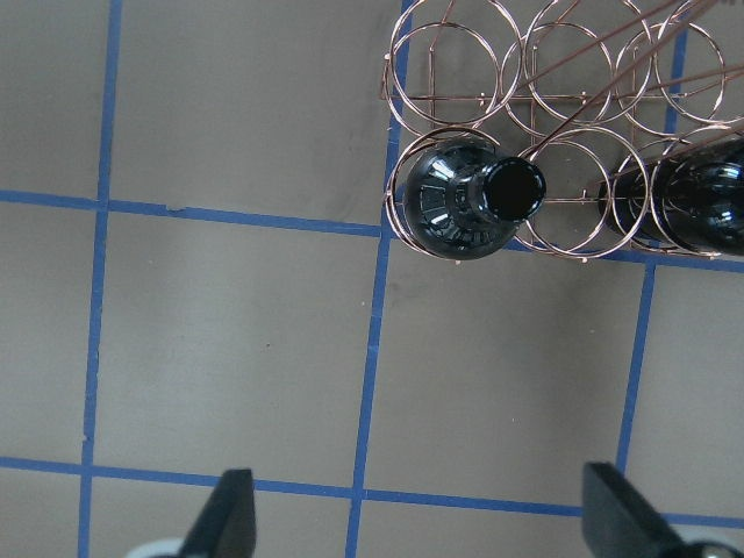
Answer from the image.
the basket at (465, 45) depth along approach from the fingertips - 31.5 centimeters
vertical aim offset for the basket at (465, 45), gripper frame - Up by 22.7 centimeters
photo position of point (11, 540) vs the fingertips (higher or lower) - Lower
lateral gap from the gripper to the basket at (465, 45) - Right by 6.4 centimeters
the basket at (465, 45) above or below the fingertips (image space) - Above
